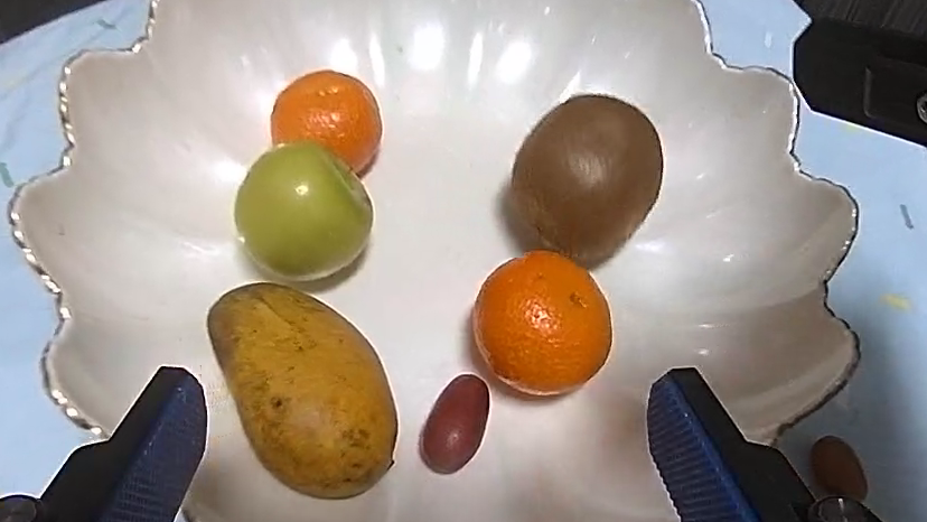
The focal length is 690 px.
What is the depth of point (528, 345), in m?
0.204
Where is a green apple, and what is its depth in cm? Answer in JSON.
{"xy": [303, 207], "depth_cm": 22.0}
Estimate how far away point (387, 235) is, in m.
0.267
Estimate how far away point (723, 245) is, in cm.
25.1
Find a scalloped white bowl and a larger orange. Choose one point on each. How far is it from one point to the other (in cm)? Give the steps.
Scalloped white bowl: at (724, 150), depth ≈ 26.5 cm
Larger orange: at (543, 323), depth ≈ 20.5 cm
Offset across the image ≈ 10.5 cm
Depth offset = 26.5 − 20.5 = 6.0 cm
Distance = √(offset across the image² + depth offset²) = √(10.5² + 6.0²) = 12.1 cm
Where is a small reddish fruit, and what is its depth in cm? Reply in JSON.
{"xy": [837, 463], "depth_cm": 20.6}
